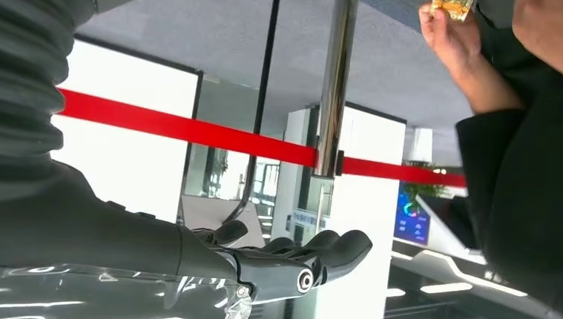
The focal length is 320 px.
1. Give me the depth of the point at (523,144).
49.5 cm
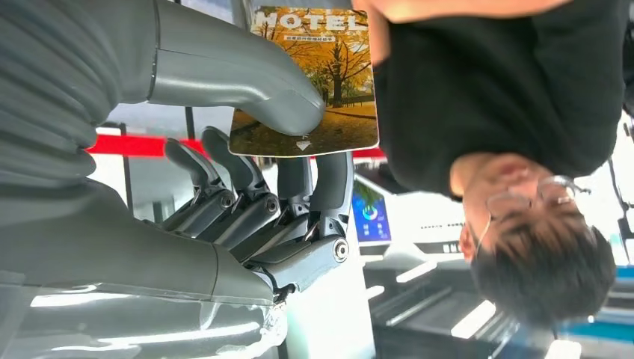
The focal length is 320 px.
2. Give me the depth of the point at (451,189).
57.6 cm
